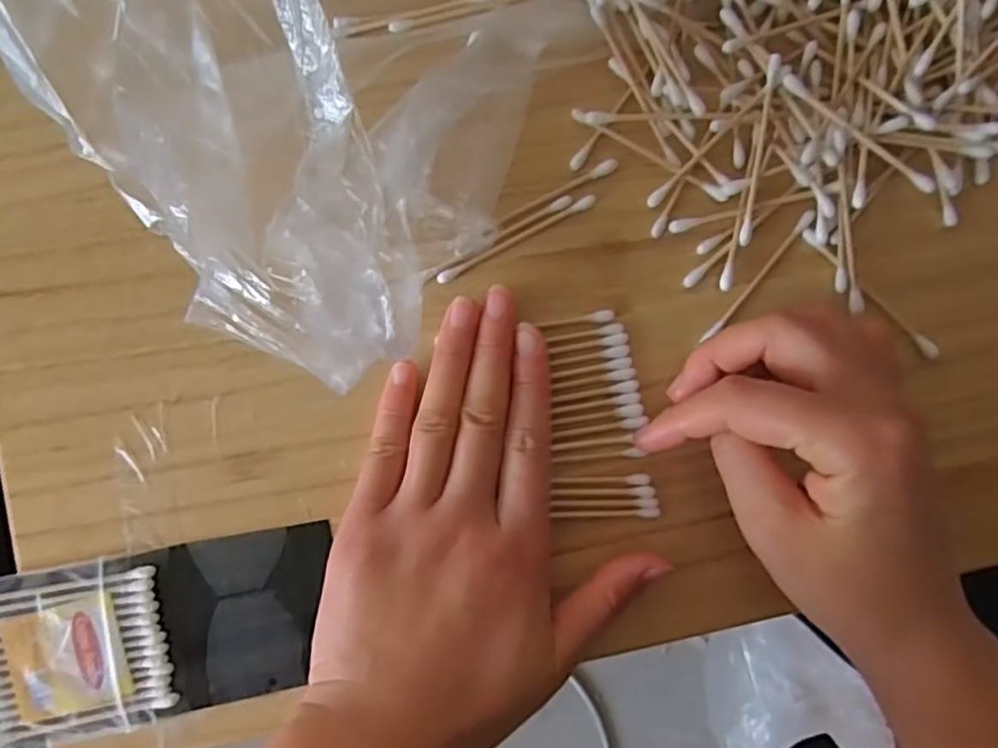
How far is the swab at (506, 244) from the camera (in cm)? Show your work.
Endpoints: (436, 280), (595, 198)
True span ≈ 7.1 cm
Span in the image = √((595 - 436)² + (280 - 198)²) = 179 px
Focal length ≈ 680 px
Distance from the camera = focal length × true span / span in the image = 680 × 7.1 / 179 = 27.0 cm
